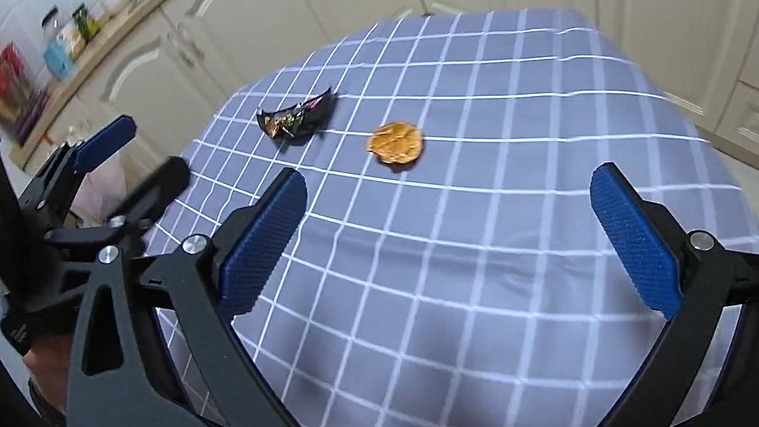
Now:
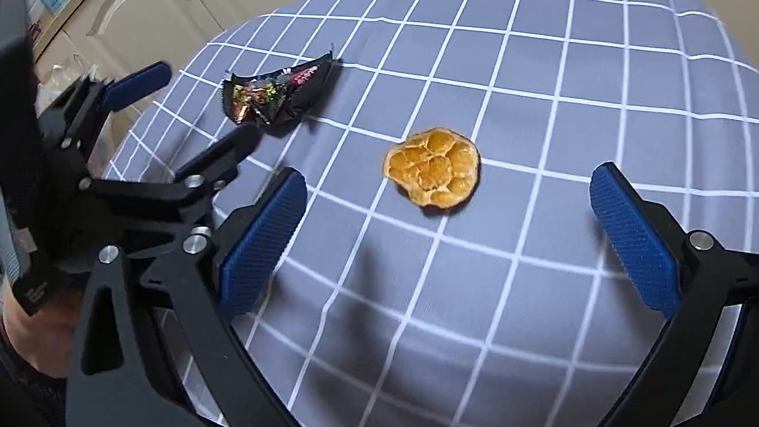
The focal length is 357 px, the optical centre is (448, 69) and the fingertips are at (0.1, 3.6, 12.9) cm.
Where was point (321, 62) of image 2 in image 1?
[324, 95]
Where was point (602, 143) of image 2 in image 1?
[498, 128]
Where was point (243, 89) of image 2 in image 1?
[271, 119]
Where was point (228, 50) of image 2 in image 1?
[251, 99]
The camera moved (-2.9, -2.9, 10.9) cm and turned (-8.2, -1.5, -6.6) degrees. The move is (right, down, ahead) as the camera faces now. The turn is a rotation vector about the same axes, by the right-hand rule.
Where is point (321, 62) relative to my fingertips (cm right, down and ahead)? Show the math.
In image 1: (324, 95)
Lens distortion: small
With the camera's turn undone = (324, 95) rotated by (8.2, 1.5, 6.6) degrees = (335, 30)
Shift in y = 30 - 62 = -32 px
Pixels from centre = 30 - 69 = -39 px
Depth = (focal length * move down - pixels from centre * move ahead) / shift = (357 * (-2.9) - (-39) * 10.9) / (-32) = (-1035.3 - (-425.1)) / (-32) = -610.2 / (-32) = 19.1 cm
Right of the camera: about -7.2 cm
Down from the camera: about -0.4 cm
Offset = (right, down, depth) - fingertips = (-7.2, -0.4, 19.1) - (0.1, 3.6, 12.9) = (-7.3, -4.0, 6.2) cm
Between the fingers? no
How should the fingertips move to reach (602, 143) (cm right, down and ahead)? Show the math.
In image 1: (498, 128)
Lens distortion: too large to triangulate
Depth by eye: about 14.6 cm
Right of the camera: about 6.9 cm
Down from the camera: about 3.3 cm
Offset = (right, down, depth) - fingertips = (6.9, 3.3, 14.6) - (0.1, 3.6, 12.9) = (6.8, -0.3, 1.7) cm
Between the fingers? no
